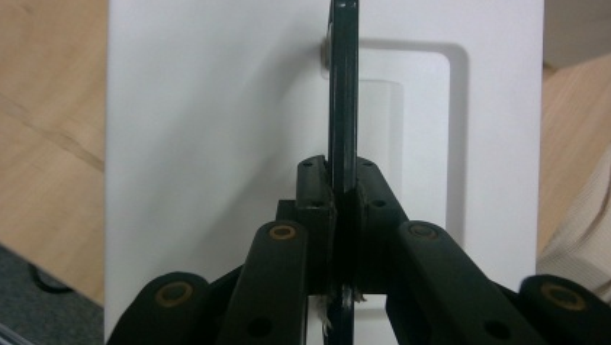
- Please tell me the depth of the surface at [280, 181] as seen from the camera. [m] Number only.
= 0.163
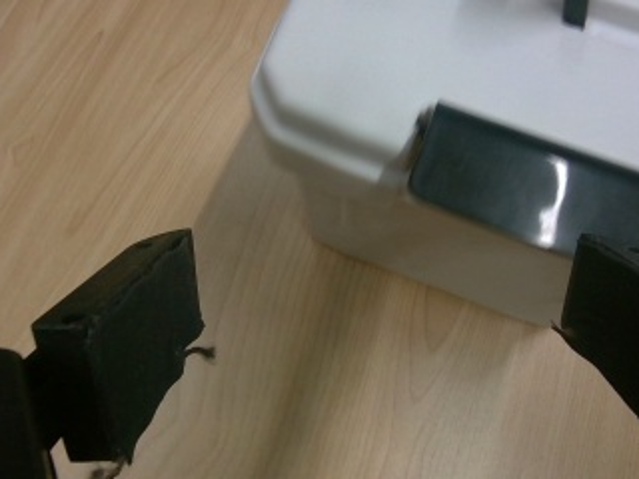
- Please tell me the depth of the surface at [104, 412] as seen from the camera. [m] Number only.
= 0.067
